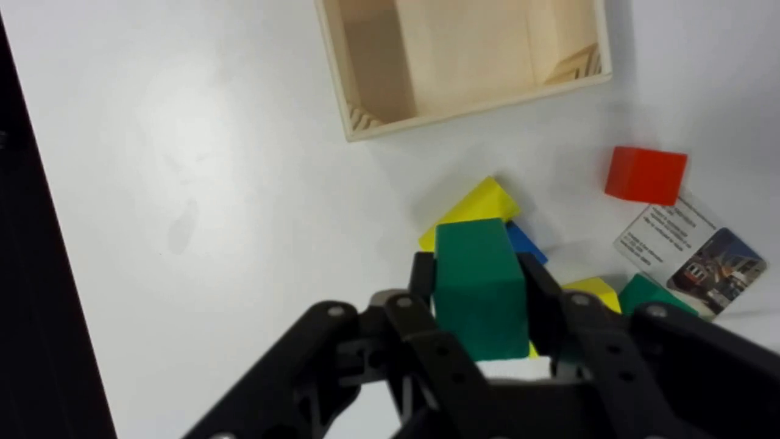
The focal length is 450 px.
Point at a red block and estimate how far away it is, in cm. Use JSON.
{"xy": [655, 176], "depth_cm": 25.0}
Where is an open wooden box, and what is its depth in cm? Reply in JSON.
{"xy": [487, 103], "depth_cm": 21.8}
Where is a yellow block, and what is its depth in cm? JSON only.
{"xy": [471, 210], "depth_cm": 26.5}
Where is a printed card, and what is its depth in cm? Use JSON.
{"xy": [676, 235], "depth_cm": 28.3}
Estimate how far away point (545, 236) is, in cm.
29.1
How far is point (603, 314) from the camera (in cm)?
11.8
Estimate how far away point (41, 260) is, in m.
1.096
